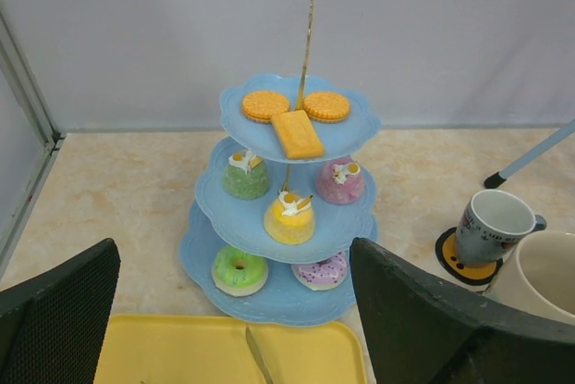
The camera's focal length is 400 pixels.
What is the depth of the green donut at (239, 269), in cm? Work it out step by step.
Physical size ≈ 6.7 cm
Opposite edges: (212, 263), (264, 282)
Size in the image = sqrt((264 - 212)^2 + (282 - 263)^2) = 55 px
Distance = focal length * physical size / size in the image = 400 * 6.7 / 55 = 48.7 cm
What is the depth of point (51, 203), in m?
0.608
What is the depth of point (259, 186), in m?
0.455
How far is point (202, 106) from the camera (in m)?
0.711
